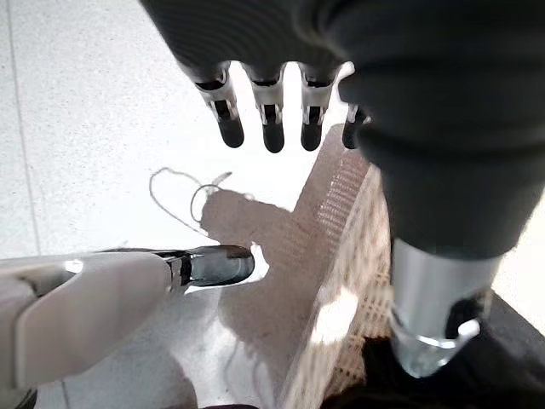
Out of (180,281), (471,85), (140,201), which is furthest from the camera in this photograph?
(140,201)

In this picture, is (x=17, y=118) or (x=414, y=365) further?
(x=17, y=118)

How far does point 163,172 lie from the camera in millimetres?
500

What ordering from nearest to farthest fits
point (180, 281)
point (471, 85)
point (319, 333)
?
point (471, 85) → point (319, 333) → point (180, 281)

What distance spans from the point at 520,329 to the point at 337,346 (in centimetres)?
14.6

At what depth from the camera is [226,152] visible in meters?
0.524

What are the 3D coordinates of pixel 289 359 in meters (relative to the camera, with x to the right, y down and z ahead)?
(0.021, 0.256, 0.491)

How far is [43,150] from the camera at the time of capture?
1.539 feet

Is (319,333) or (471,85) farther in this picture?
(319,333)

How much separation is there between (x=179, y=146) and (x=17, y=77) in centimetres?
30.7

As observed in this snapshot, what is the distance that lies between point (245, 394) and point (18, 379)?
411 millimetres

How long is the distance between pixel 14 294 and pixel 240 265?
13.31 inches

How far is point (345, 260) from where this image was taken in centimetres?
15.9

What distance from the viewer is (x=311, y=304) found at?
1.672 feet

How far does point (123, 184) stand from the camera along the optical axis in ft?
1.595

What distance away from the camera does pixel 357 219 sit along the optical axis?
16.0cm

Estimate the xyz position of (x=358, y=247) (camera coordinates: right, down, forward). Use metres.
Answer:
(0.047, 0.016, 0.156)

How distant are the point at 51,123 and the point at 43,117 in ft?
0.064

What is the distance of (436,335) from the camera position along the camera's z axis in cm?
8.7

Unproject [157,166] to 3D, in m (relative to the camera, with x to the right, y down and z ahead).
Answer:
(-0.225, -0.100, 0.500)

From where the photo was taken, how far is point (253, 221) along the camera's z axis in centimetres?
51.4

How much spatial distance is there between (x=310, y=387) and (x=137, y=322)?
0.172 metres

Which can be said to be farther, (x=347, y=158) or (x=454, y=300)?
(x=347, y=158)
